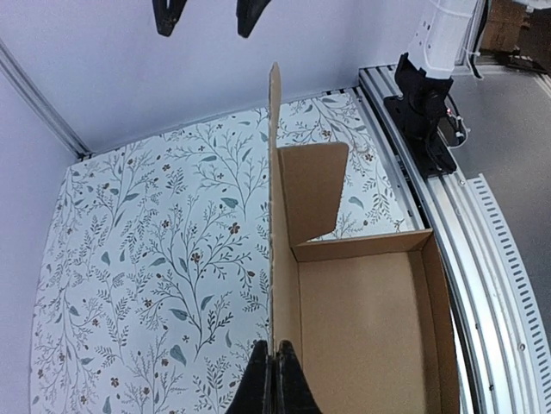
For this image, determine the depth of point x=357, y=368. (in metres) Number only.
0.312
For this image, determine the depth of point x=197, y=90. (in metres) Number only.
0.605
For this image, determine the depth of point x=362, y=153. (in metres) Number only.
0.483
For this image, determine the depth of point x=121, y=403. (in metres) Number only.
0.329
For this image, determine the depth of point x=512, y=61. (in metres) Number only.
0.559
